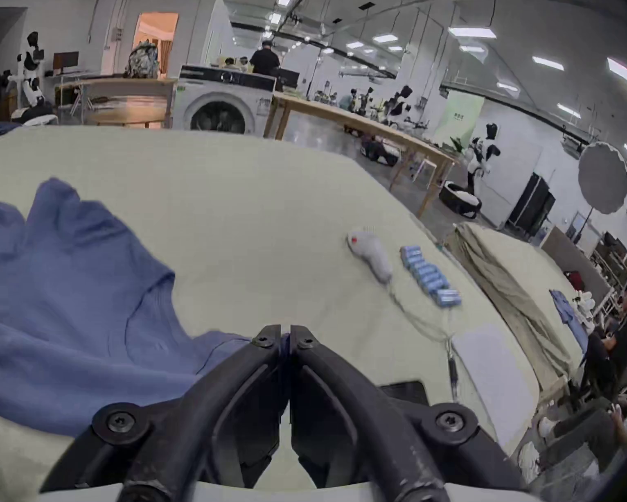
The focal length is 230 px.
How far do you reckon the spot at (415, 39) is from the spot at (221, 100) in inches? No need to be exact.
Around 264in.
Check: the spot at (100, 153) nearer than 8in to camera?
Nope.
In this picture, how far from the camera is the spot at (221, 100) in inches? No need to be exact.
Around 44in.
Find the depth of the spot at (237, 113). Use inches. No need to be exact.
Around 47in.
distance camera the spot at (328, 206)
Use inches. No need to be exact.
Around 22in.
